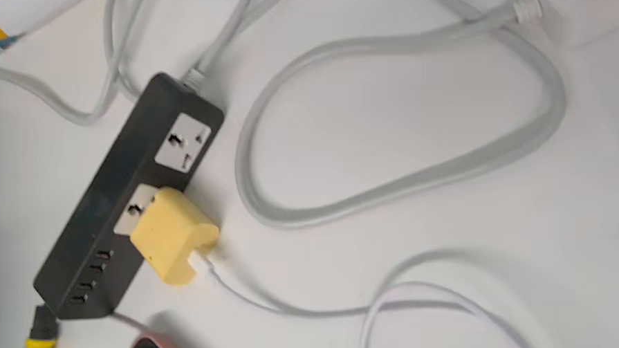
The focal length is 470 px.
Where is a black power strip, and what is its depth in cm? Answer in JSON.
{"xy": [173, 123], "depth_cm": 30.2}
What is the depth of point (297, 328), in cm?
27.0
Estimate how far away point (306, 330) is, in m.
0.27
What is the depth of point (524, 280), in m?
0.23
